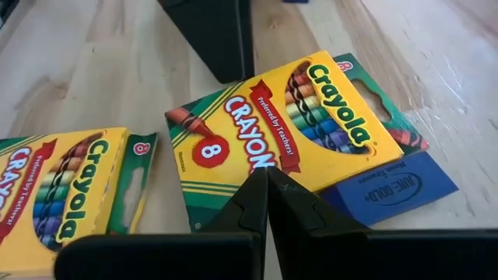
| the yellow crayon box at pixel [292, 121] separation from fingertips (centimeters) | 3.3 |
